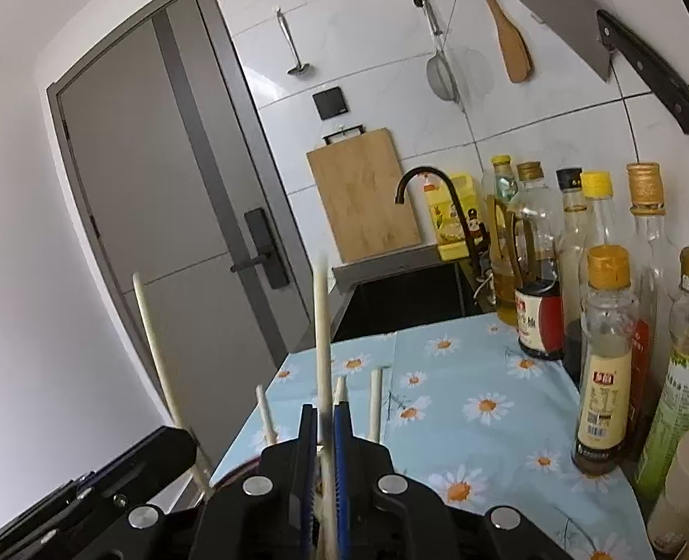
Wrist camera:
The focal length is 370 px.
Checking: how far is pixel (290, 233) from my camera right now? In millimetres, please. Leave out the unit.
1177
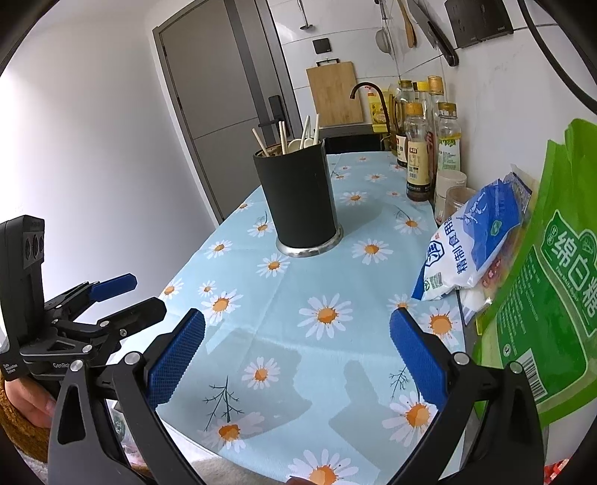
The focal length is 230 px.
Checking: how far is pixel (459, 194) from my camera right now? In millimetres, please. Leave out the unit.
255
